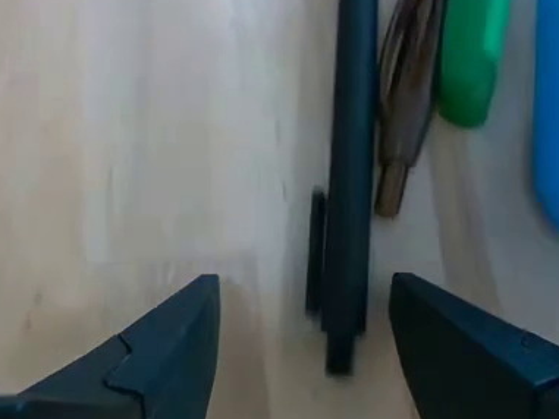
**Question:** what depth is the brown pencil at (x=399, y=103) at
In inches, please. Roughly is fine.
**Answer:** Measured from the camera, the brown pencil at (x=399, y=103) is 4 inches away.

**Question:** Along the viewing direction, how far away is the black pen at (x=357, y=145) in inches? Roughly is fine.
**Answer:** Looking through the camera, the black pen at (x=357, y=145) is about 4 inches away.

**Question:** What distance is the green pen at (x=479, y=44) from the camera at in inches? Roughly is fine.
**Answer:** The camera sees the green pen at (x=479, y=44) at a depth of 4 inches.

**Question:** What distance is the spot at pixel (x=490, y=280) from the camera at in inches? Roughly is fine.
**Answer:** The distance from the camera to the spot at pixel (x=490, y=280) is 4 inches.

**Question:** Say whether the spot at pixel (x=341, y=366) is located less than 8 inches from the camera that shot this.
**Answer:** Yes

